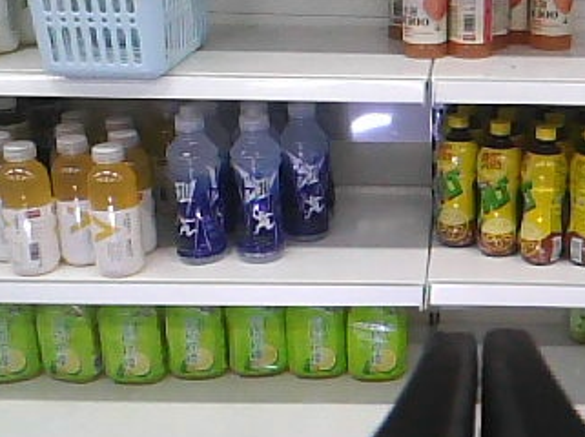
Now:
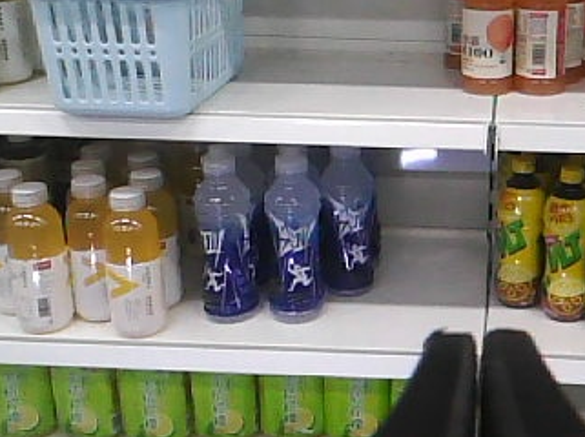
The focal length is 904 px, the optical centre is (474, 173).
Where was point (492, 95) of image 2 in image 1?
[430, 59]
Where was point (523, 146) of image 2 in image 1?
[458, 98]
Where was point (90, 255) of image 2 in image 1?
[74, 206]
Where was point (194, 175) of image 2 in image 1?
[164, 138]
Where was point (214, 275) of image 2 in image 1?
[186, 222]
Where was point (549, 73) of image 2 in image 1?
[478, 39]
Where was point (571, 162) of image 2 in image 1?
[500, 117]
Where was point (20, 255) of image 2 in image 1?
[13, 205]
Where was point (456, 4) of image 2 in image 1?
out of view
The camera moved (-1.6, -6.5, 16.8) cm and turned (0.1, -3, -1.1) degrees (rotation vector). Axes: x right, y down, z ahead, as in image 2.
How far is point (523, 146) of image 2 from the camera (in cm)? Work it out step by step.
Same point in image 1: (458, 98)
Lens distortion: small
Without the rotation = (458, 98) rotated by (-0.1, 3, 1.1) degrees = (507, 100)
Parallax in y = 100 - 146 = -46 px
Pixels from centre = 100 - 173 = -73 px
Depth = (focal length * move down - pixels from centre * move ahead) / parallax = (904 * (-6.5) - (-73) * 16.8) / (-46) = (-5876 - (-1226.4)) / (-46) = -4649.6 / (-46) = 101.1 cm
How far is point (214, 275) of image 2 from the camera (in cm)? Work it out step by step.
Same point in image 1: (186, 222)
Lens distortion: small
Without the rotation = (186, 222) rotated by (-0.1, 3, 1.1) degrees = (236, 218)
Parallax in y = 218 - 275 = -57 px
Pixels from centre = 218 - 173 = 45 px
Depth = (focal length * move down - pixels from centre * move ahead) / parallax = (904 * (-6.5) - 45 * 16.8) / (-57) = (-5876 - 756) / (-57) = -6632 / (-57) = 116.4 cm
